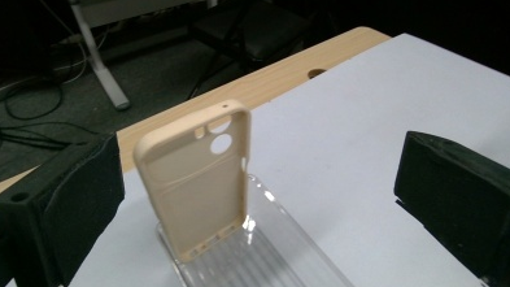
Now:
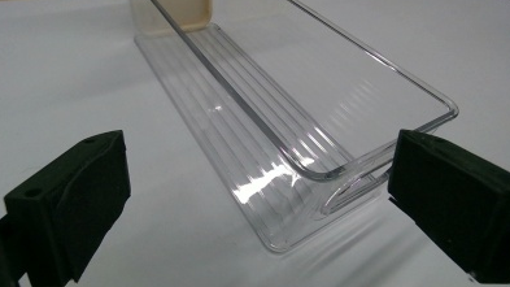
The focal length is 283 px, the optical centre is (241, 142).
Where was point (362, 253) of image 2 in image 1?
out of view
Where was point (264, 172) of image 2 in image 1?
out of view
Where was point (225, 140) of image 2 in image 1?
out of view
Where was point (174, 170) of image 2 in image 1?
out of view
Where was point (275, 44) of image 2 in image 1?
[313, 235]
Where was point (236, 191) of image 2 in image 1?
out of view
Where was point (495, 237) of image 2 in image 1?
on the gripper
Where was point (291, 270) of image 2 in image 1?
out of view
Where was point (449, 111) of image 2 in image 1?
out of view
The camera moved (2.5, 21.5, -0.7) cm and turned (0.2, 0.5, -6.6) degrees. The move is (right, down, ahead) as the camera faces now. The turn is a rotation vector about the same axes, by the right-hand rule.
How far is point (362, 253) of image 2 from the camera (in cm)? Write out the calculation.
In image 1: out of view, so can't triangulate
Depth by eye ≈ 15.9 cm
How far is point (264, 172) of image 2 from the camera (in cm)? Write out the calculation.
In image 1: out of view, so can't triangulate
Depth by eye ≈ 18.9 cm
